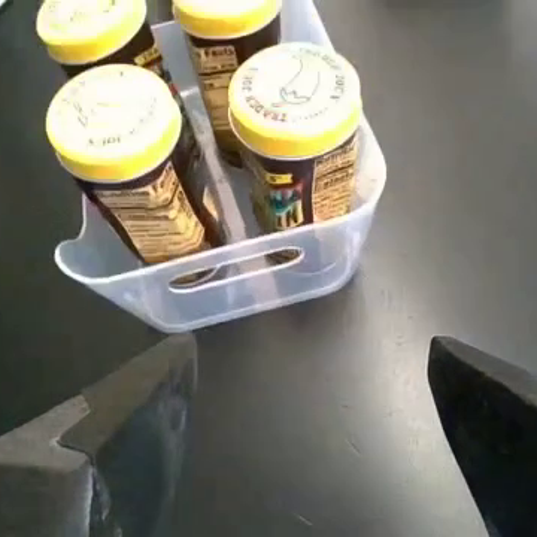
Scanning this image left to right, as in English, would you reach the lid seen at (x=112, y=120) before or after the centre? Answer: Before.
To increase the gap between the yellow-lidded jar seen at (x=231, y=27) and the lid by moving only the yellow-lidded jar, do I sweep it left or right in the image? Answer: Right.
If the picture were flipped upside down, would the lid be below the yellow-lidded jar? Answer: No.
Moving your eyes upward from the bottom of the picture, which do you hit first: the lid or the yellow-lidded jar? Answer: The lid.
